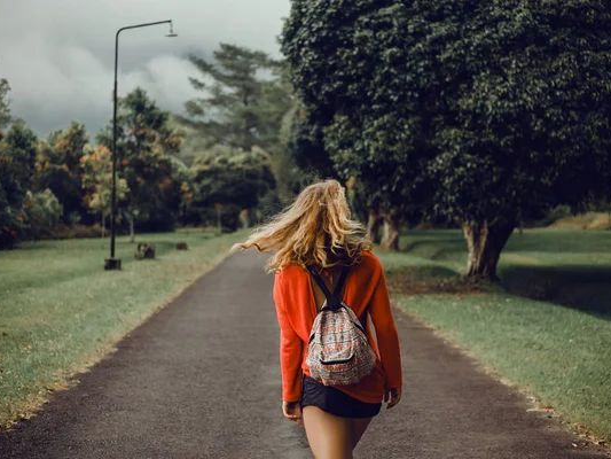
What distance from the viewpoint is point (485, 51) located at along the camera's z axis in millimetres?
13947

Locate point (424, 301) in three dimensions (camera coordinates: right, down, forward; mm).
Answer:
(2464, 1481, 14719)

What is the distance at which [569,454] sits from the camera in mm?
5100

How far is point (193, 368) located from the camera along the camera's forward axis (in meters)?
8.32

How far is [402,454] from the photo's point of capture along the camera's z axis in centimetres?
520

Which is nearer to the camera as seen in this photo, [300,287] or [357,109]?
[300,287]

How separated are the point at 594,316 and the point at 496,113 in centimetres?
413

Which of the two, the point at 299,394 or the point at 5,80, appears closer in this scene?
the point at 299,394

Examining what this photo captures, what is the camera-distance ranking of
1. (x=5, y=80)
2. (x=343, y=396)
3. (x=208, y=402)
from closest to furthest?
(x=343, y=396) < (x=208, y=402) < (x=5, y=80)

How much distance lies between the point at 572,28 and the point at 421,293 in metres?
6.47

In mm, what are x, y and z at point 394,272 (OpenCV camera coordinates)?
(2681, 1289, 21372)

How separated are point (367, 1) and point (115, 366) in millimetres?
10688

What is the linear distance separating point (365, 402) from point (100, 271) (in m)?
18.6

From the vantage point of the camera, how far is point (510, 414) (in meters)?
6.25

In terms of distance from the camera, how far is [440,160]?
14.4 m

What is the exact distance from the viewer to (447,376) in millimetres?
7868

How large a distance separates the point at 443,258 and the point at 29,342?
23.7 metres

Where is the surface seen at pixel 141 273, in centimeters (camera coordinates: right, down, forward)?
(-473, 127, 2072)

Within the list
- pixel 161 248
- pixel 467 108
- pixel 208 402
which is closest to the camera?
pixel 208 402

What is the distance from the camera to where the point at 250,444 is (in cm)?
547

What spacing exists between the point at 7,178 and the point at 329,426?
8.64 m

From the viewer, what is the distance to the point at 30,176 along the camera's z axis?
519 inches

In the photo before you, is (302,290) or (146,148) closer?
(302,290)
